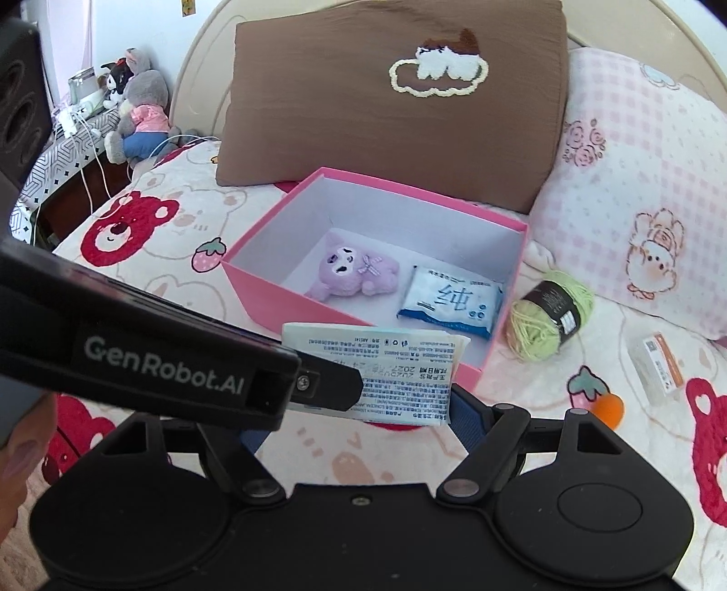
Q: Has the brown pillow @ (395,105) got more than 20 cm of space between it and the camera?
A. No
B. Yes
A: B. Yes
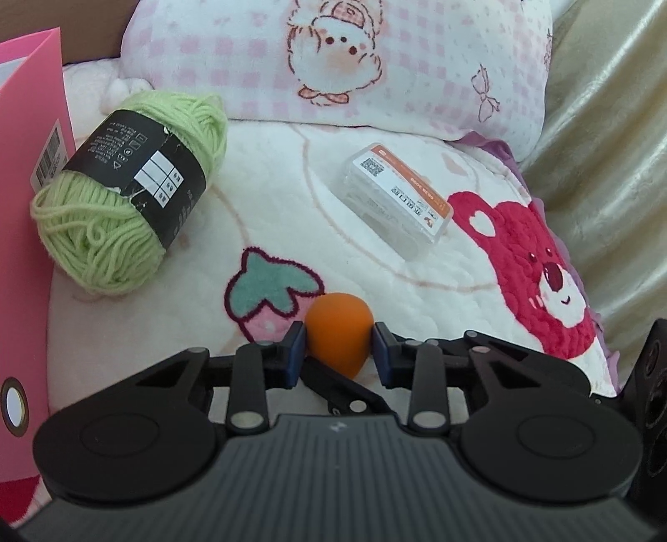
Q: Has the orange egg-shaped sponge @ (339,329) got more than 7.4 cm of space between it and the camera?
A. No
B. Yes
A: B. Yes
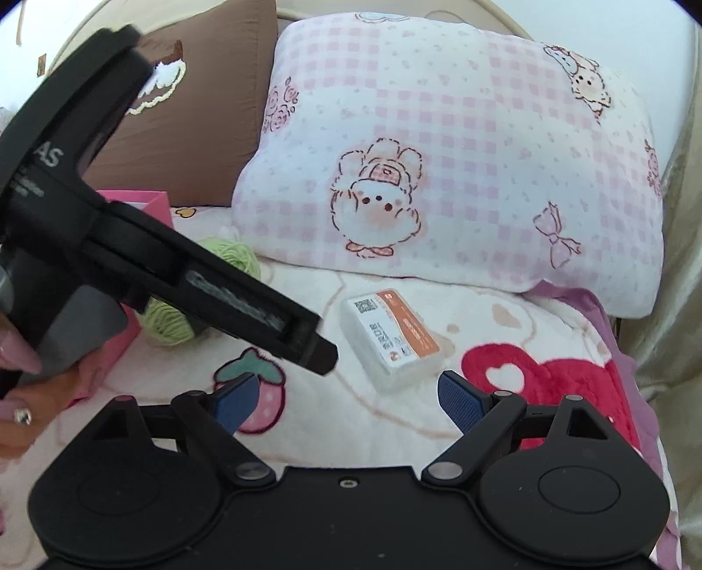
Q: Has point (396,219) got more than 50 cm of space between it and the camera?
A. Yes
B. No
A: B. No
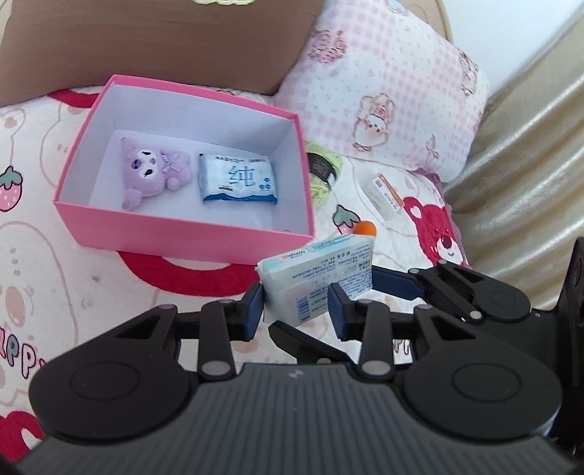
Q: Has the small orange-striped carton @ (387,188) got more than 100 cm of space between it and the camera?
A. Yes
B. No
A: B. No
